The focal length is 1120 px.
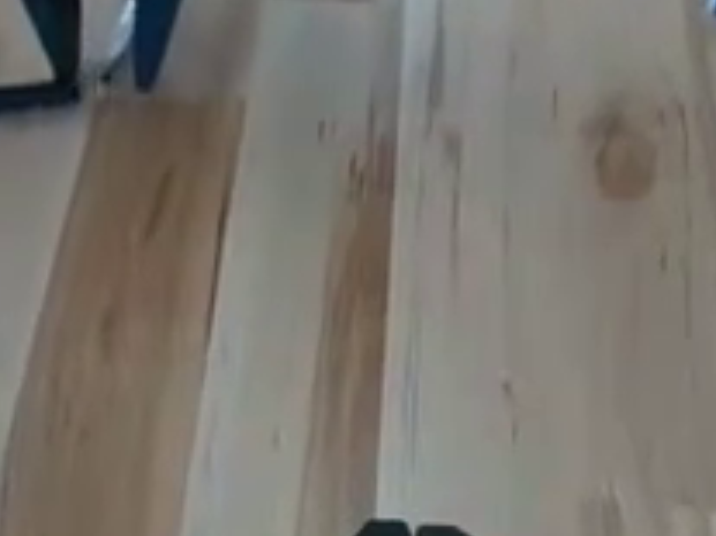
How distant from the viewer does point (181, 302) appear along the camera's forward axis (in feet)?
0.942

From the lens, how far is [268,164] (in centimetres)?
31.7

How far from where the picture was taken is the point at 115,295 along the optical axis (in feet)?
0.942

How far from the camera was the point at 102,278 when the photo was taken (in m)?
0.290

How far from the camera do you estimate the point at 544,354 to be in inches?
11.18

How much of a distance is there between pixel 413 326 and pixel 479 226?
0.127 feet

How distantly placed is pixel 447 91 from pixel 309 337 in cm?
9.7

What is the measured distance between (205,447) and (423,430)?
0.052 metres

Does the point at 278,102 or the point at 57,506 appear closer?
the point at 57,506

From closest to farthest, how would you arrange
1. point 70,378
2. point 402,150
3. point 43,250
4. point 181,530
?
point 181,530 < point 70,378 < point 43,250 < point 402,150

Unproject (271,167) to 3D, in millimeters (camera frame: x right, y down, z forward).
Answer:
(-24, -27, 316)

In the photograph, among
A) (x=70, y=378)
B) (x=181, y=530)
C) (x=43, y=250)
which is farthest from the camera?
(x=43, y=250)

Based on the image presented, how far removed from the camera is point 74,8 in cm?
31.8

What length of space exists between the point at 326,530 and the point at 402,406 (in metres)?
0.038

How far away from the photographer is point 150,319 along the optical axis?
11.16 inches

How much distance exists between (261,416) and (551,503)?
2.82 inches

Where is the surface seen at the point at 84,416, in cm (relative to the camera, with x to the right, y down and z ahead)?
(-6.6, 3.6, 26.5)

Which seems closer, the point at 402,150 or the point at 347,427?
the point at 347,427

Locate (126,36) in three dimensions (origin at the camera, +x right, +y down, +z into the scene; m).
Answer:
(-0.070, -0.069, 0.344)

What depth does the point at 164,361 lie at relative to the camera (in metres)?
0.276

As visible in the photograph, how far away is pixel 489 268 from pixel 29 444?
0.414 ft

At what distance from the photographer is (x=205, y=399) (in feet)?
0.886

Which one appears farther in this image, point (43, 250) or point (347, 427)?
point (43, 250)
